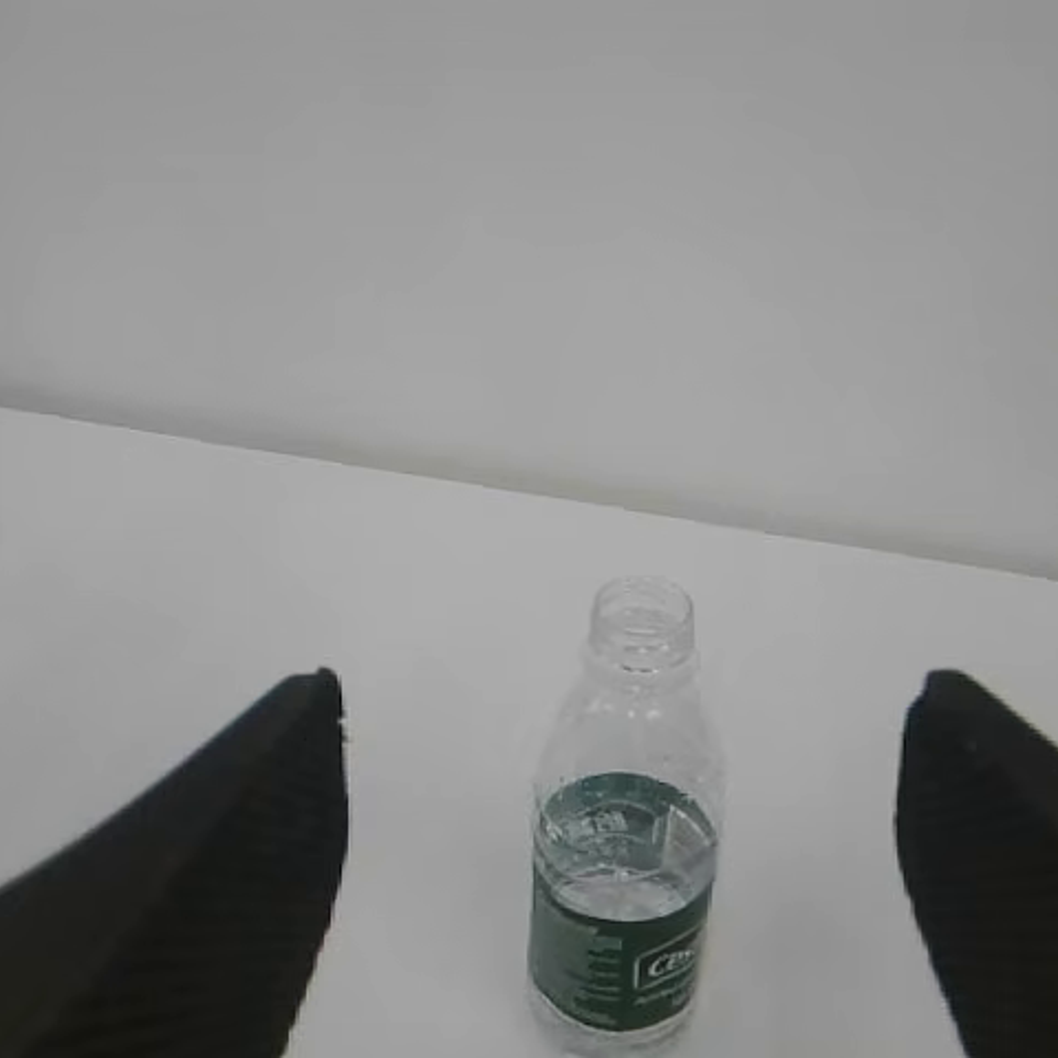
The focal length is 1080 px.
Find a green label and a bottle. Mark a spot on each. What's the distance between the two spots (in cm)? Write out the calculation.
Green label: at (616, 975), depth ~ 33.7 cm
Bottle: at (631, 772), depth ~ 31.8 cm
Gap across the image ~ 6.8 cm
Depth gap = 33.7 - 31.8 = 1.9 cm
Distance = sqrt(gap across the image**2 + depth gap**2) = sqrt(6.8**2 + 1.9**2) = 7.1 cm
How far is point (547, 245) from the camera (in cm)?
57.4
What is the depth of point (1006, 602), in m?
0.595
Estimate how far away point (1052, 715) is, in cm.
52.3
